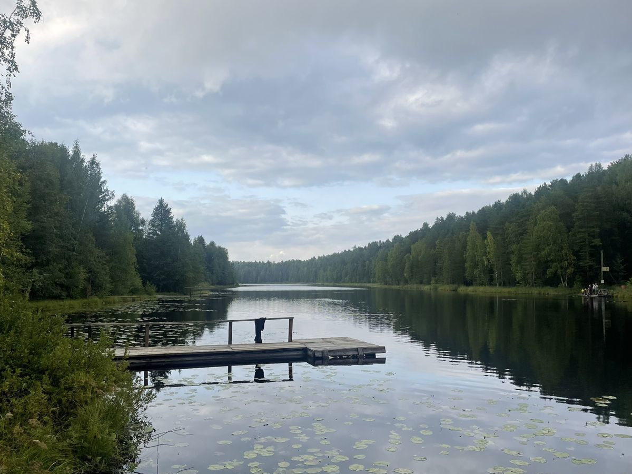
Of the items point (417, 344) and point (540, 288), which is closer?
point (417, 344)

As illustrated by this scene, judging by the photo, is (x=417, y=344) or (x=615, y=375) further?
(x=417, y=344)

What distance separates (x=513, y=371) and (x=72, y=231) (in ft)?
145

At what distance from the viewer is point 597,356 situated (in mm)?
19752

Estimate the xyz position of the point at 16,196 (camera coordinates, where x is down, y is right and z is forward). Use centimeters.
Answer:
(-288, -2116, 3287)

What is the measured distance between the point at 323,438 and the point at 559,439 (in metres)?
4.99

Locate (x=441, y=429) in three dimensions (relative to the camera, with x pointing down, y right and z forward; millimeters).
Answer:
(4341, 2832, 10473)

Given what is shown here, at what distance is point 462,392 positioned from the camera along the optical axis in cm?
1410

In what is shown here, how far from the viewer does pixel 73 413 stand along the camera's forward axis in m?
9.27

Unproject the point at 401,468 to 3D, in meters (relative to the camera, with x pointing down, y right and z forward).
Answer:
(4.09, 1.51, 8.22)

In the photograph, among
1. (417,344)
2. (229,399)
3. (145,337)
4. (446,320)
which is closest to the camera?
(229,399)

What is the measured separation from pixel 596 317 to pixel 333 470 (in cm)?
3476

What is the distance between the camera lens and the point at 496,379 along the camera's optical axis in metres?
15.8

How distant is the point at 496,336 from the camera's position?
26597mm

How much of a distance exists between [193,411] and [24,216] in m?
28.9

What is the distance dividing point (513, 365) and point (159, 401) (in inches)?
521

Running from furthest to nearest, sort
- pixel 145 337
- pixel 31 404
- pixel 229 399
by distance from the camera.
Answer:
pixel 145 337, pixel 229 399, pixel 31 404

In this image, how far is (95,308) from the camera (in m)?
45.6

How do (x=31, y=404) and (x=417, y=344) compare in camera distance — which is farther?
(x=417, y=344)

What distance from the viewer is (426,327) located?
1262 inches

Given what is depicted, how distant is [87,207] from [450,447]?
2005 inches

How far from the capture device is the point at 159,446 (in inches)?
374

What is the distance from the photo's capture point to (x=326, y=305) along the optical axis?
190ft
